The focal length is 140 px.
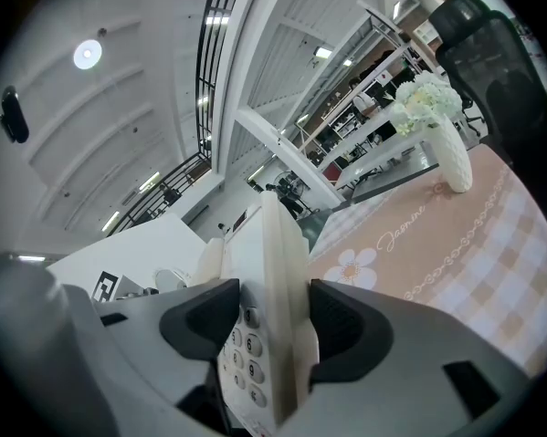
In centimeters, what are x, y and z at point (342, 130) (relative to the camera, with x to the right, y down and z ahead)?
(307.7, -391.0, 507.0)

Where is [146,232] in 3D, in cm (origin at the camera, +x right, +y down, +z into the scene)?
(-214.8, 24.9, 185.5)

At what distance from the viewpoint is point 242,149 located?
3.967 meters

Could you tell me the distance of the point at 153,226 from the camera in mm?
1933

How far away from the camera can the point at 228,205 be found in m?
4.984

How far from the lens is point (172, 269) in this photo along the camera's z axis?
1877 millimetres

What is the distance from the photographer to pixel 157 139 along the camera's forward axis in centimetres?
437.9

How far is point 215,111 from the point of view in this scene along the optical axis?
1.965m

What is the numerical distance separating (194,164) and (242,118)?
3.105 metres

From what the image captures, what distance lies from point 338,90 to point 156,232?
23.288 feet

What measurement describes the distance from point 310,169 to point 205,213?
3.974 m

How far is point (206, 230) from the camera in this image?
4.531 m

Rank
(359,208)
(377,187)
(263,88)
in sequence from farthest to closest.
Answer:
(263,88) > (377,187) > (359,208)

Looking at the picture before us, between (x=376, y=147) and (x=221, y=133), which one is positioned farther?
(x=221, y=133)

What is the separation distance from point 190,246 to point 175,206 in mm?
2040

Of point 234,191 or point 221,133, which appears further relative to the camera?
point 234,191

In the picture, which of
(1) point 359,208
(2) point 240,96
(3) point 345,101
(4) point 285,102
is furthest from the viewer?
(4) point 285,102

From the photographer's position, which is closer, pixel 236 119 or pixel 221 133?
pixel 236 119

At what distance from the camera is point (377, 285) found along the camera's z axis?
250mm

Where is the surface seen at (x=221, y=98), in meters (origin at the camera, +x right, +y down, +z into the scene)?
(-0.826, -1.891, 1.667)

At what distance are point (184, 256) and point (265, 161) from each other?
16.132 feet

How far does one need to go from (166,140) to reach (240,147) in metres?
4.191

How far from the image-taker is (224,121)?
2180mm
